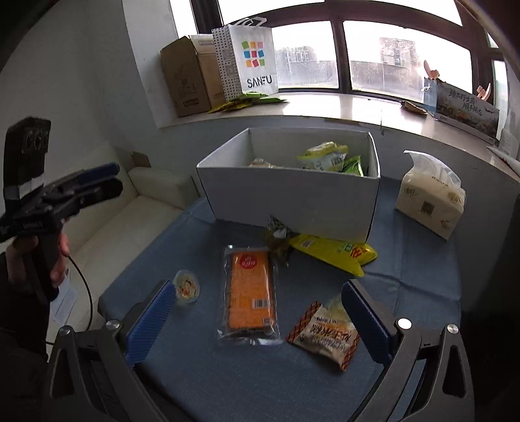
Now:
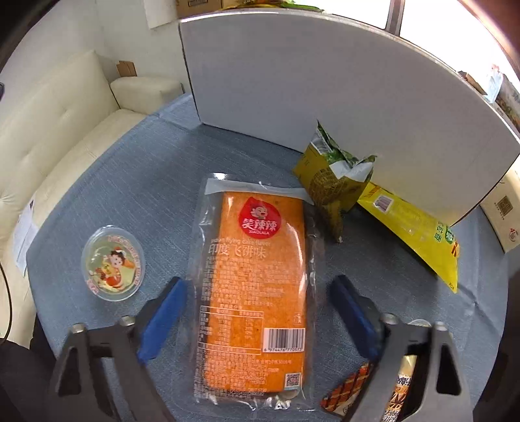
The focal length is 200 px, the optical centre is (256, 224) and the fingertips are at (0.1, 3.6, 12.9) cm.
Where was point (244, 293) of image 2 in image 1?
[244, 288]
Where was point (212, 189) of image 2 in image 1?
[227, 252]
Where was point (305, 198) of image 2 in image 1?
[269, 250]
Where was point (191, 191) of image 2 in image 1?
[218, 254]
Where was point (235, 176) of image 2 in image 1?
[237, 245]
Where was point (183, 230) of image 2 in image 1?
[216, 271]
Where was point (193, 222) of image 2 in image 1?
[220, 267]
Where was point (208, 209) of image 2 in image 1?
[226, 260]
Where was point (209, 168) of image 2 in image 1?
[225, 243]
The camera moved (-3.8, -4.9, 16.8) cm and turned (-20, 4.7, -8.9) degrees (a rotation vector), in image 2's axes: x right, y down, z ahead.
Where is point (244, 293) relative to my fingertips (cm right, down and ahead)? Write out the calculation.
In image 1: (244, 288)
Lens distortion: small
Without the rotation = (244, 288) rotated by (20, -4.7, 8.9) degrees = (224, 213)
Disparity in y = 213 - 293 = -80 px
Pixels from centre = 213 - 224 = -11 px
Depth = (focal length * move down - pixels from centre * move ahead) / disparity = (200 * (-4.9) - (-11) * 16.8) / (-80) = (-980 - (-184.8)) / (-80) = -795.2 / (-80) = 9.9 cm
Right of the camera ≈ -0.6 cm
Down from the camera ≈ 3.6 cm
Offset = (right, down, depth) - fingertips = (-0.6, 3.6, 9.9) - (0.1, 3.6, 12.9) = (-0.7, 0.0, -3.0) cm
Between the fingers? maybe
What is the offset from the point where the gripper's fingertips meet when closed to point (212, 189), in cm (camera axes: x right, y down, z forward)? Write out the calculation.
In image 1: (227, 252)
Lens distortion: too large to triangulate
Depth ≈ 13.7 cm
Right of the camera = (x - centre x) * depth / focal length = (212 - 256) * 13.7 / 200 = -3.0 cm
Down from the camera = (y - centre y) * depth / focal length = (189 - 224) * 13.7 / 200 = -2.4 cm
Offset = (right, down, depth) - fingertips = (-3.0, -2.4, 13.7) - (0.1, 3.6, 12.9) = (-3.1, -6.0, 0.8) cm
Between the fingers? no
